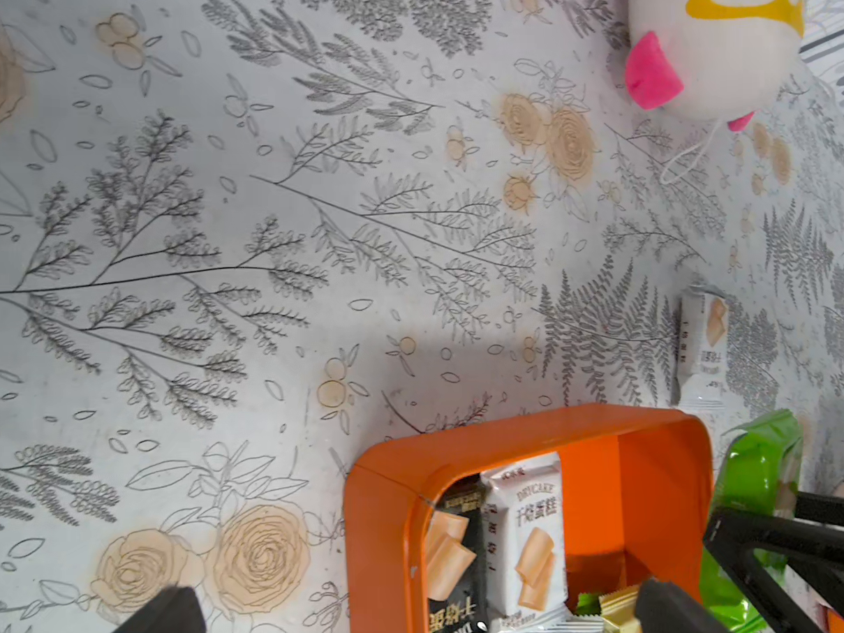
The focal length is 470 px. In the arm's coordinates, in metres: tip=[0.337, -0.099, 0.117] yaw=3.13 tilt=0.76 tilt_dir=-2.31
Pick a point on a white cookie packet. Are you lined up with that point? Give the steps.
White cookie packet: pixel (702, 345)
Spot straight below the gripper: (265, 491)
Error right in the picture ≈ 0.289 m
Error up in the picture ≈ 0.059 m
Picture right, in the arm's axes = (cos(yaw), sin(yaw)) = (cos(3.13), sin(3.13)) = (-1.000, 0.012)
Picture up, in the arm's axes = (-sin(yaw), cos(yaw)) = (-0.012, -1.000)
Move = error right · picture right + error up · picture up = 0.289 · (-1.000, 0.012) + 0.059 · (-0.012, -1.000) = (-0.290, -0.056) m
Goal = tip + move = (0.337, -0.099) + (-0.290, -0.056) = (0.047, -0.155) m
Distance to move = √((-0.290)² + (-0.056)²) = 0.295 m
Lined up (within 0.02 m)? 0.295 ≥ 0.02, so no
